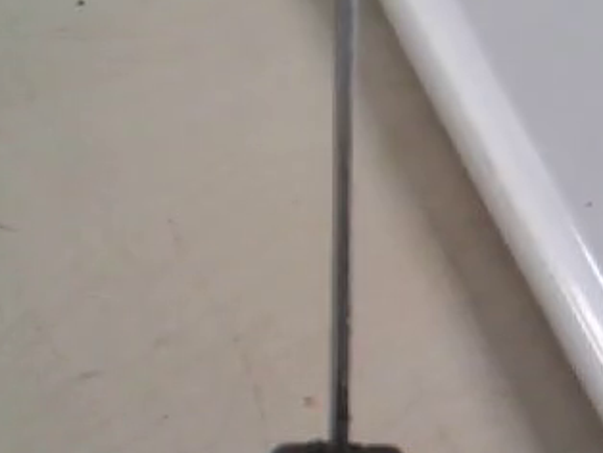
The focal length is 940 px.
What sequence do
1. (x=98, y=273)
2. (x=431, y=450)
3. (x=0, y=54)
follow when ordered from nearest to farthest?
(x=431, y=450), (x=98, y=273), (x=0, y=54)

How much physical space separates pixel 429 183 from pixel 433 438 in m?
0.063

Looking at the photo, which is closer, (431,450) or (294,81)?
(431,450)

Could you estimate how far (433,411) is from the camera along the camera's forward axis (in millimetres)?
216

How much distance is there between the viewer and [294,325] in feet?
0.740

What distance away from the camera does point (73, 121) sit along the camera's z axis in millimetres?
248

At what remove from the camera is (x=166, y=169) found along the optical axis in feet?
0.793

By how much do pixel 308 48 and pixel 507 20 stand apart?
52mm

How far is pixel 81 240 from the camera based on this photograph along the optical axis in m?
0.237

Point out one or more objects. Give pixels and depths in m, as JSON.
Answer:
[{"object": "skewer", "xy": [340, 133], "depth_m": 0.240}]

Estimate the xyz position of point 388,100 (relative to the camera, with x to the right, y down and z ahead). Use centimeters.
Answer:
(2.2, -3.2, 24.3)

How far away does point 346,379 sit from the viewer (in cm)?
22.1

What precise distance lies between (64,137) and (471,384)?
0.121 m

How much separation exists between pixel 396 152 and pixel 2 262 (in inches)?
4.00

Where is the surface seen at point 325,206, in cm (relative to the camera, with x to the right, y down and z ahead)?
(0.6, -0.5, 23.5)

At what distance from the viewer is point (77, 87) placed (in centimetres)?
25.2

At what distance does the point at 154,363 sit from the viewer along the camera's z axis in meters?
0.226
